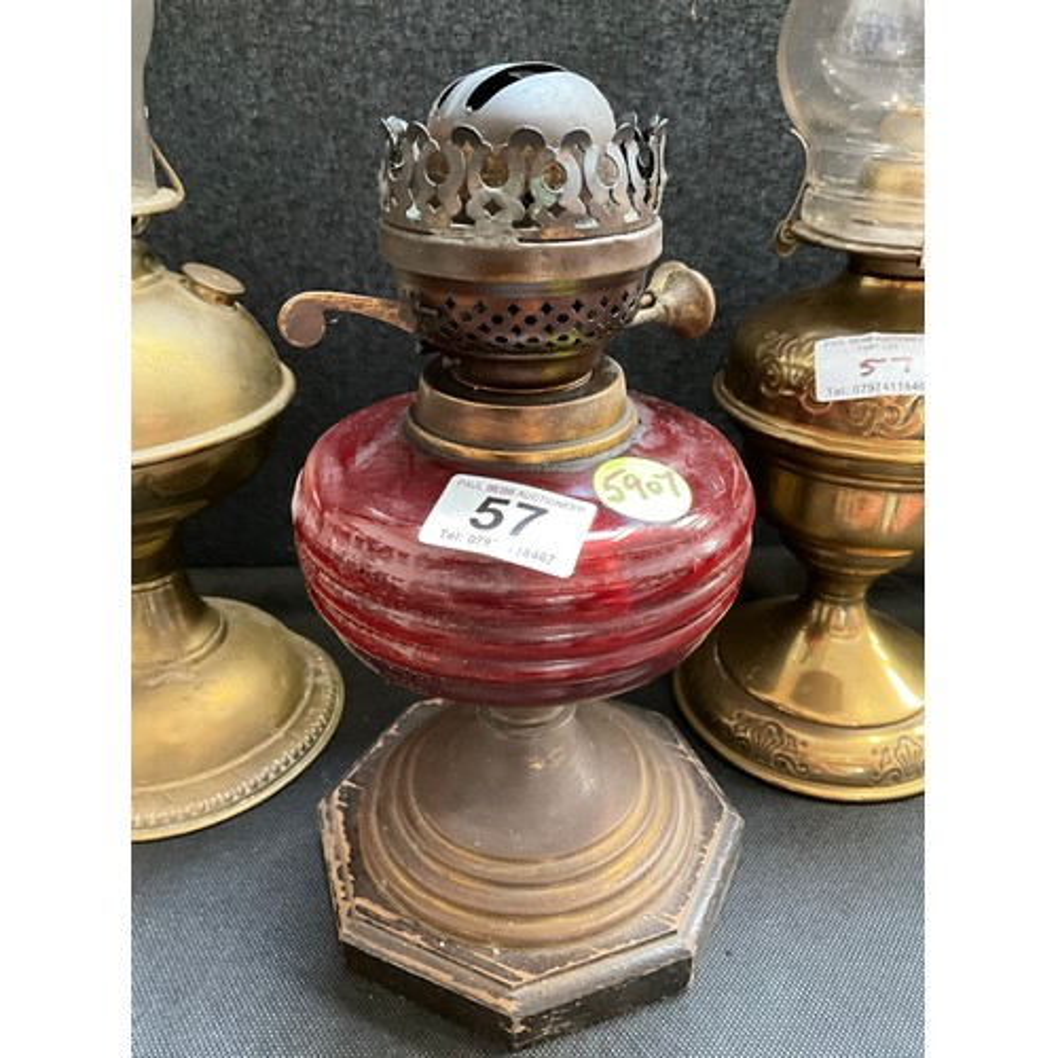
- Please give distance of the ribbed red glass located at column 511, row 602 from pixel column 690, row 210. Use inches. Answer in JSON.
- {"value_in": 12.4}
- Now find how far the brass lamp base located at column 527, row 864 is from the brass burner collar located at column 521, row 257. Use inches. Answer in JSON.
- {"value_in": 8.4}
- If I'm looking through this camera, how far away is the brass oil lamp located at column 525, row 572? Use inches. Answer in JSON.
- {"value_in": 17.9}
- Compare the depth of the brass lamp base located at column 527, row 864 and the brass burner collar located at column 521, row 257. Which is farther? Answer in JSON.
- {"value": "brass lamp base"}
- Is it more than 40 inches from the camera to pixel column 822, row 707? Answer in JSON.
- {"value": false}
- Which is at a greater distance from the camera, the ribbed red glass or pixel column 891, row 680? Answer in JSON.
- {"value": "pixel column 891, row 680"}
